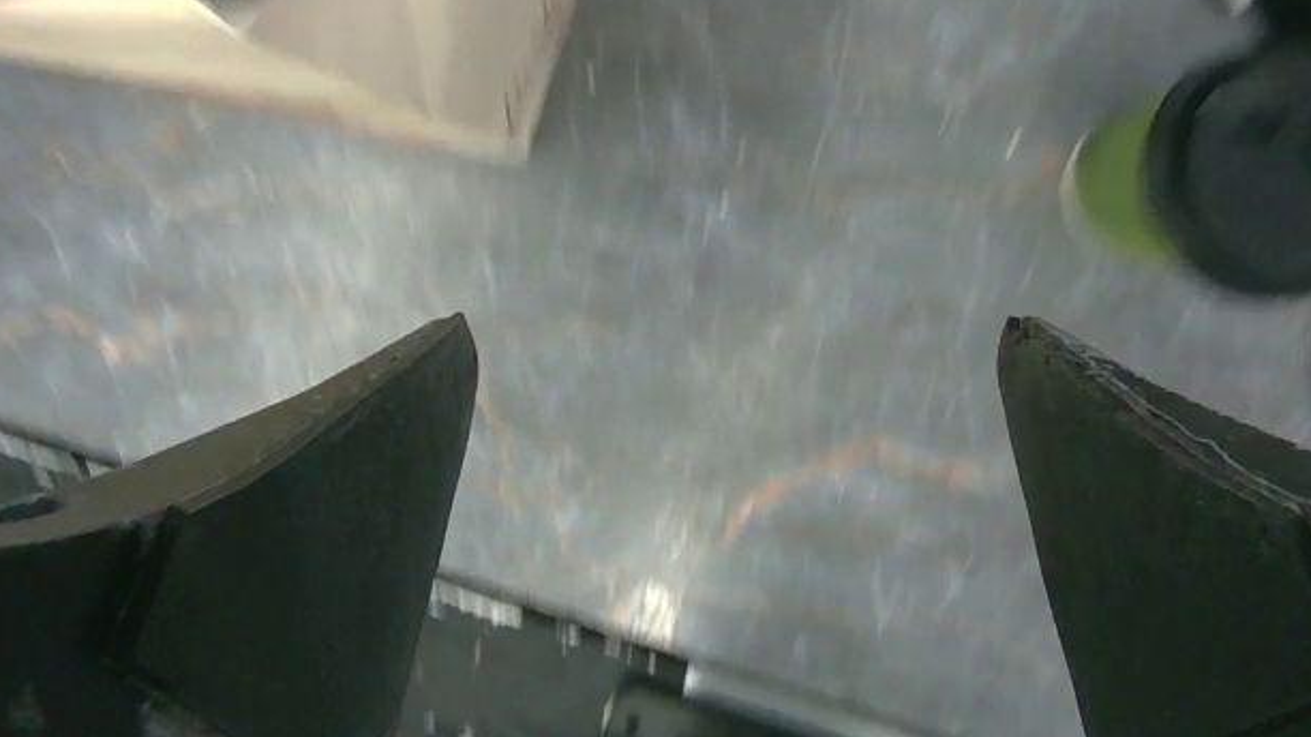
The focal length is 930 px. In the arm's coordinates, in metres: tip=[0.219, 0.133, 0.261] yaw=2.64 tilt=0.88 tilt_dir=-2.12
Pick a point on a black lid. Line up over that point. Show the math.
Black lid: pixel (1282, 159)
Spot straight below the gripper: (705, 267)
Error right in the picture ≈ 0.190 m
Error up in the picture ≈ 0.040 m
Picture right, in the arm's axes = (cos(yaw), sin(yaw)) = (cos(2.64), sin(2.64)) = (-0.877, 0.481)
Picture up, in the arm's axes = (-sin(yaw), cos(yaw)) = (-0.481, -0.877)
Move = error right × picture right + error up × picture up = 0.190 × (-0.877, 0.481) + 0.040 × (-0.481, -0.877) = (-0.186, 0.056) m
New position = tip + move = (0.219, 0.133) + (-0.186, 0.056) = (0.033, 0.189) m
Distance to move = √((-0.186)² + 0.056²) = 0.194 m
Lined up before the move (within 0.02 m)? 0.194 ≥ 0.02, so no
